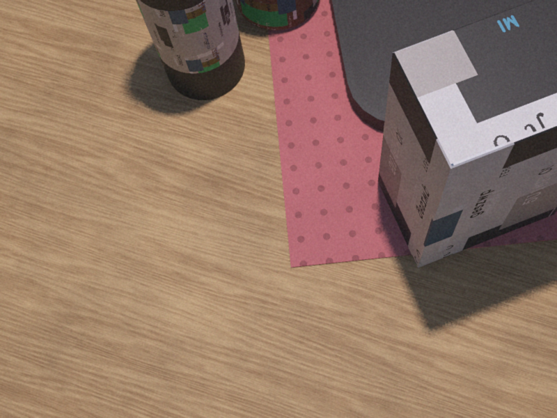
- How far into the scene is the box seen at 473,132, counting from the camera? Report lengths in centimeters.
= 37.2
- I want to know how far point 4,373 is from the camera. Report lengths in centimeters.
= 52.6
- Is point 134,116 more remote from the camera than point 454,382?
= yes
- What's the range from the camera to point 150,67? Report lengths in centimeters.
= 59.8
- distance from camera to point 384,81? Report lengths in centimeters.
= 57.4
- Range to point 526,174? Report lengths in centimeters.
= 42.2
- Point 546,79 is how far from the camera? Report lengths in centimeters.
= 37.9
